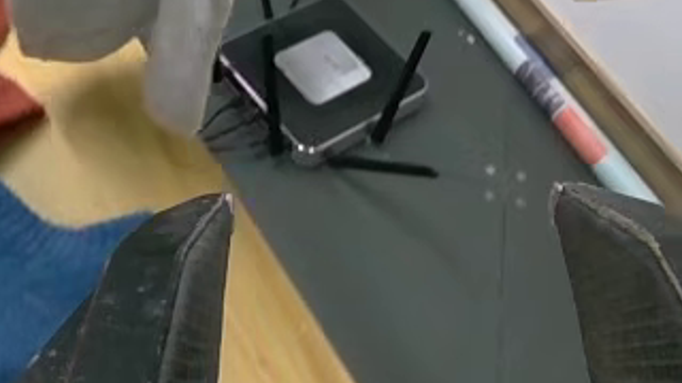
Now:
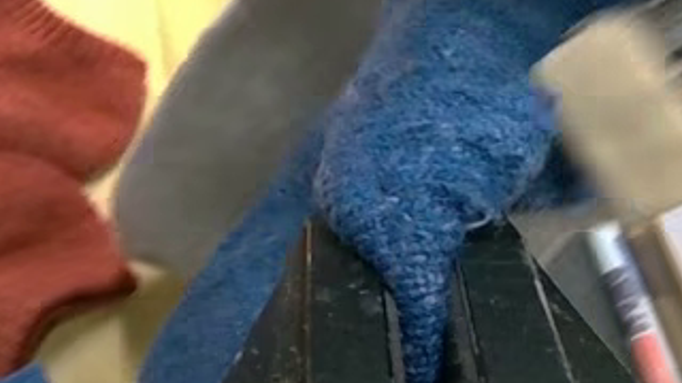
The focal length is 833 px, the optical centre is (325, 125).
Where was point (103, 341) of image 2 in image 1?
[33, 148]
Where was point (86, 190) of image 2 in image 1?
out of view
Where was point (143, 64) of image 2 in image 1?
out of view
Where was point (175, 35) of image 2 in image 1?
out of view
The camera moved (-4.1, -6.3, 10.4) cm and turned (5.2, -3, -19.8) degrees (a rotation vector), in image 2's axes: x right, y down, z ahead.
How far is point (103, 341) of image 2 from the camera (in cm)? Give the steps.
Match in image 1: (33, 148)
Lens distortion: small
Corrected for the turn = (33, 148) rotated by (-5.2, 3, 19.8) degrees = (76, 130)
Disparity in y = 130 - 341 = -211 px
Pixels from centre = 130 - 125 = 5 px
Depth = (focal length * move down - pixels from centre * move ahead) / disparity = (833 * (-6.3) - 5 * 10.4) / (-211) = (-5247.9 - 52) / (-211) = -5299.9 / (-211) = 25.1 cm
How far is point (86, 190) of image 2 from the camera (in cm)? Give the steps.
Match in image 1: out of view, so can't triangulate
Estimated depth ≈ 28.3 cm
